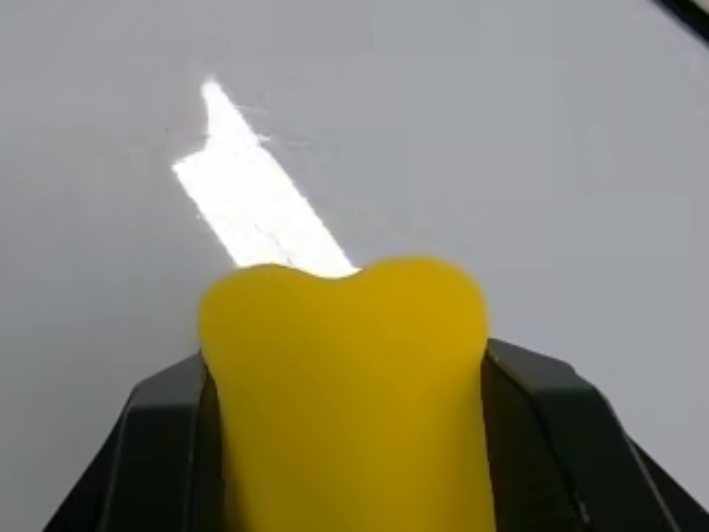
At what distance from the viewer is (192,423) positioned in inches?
3.00

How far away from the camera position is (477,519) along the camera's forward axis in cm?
8.6

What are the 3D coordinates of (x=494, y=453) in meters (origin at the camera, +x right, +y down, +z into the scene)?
(0.014, 0.019, 0.087)

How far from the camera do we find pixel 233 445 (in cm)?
8.6

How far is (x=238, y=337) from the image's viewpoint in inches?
3.58

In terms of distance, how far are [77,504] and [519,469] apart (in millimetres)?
39

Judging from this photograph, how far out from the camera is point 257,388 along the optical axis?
0.292 ft

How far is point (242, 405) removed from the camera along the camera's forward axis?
0.289 ft

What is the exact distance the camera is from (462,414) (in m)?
0.091

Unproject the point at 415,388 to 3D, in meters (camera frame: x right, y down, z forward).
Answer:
(0.006, 0.013, 0.092)

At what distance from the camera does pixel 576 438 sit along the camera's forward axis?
0.074m

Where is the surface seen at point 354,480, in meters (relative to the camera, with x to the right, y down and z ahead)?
(0.000, 0.022, 0.087)

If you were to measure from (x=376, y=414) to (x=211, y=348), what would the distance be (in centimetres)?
1.8

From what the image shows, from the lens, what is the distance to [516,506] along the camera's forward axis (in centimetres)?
8.0

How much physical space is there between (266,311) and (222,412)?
0.48 inches
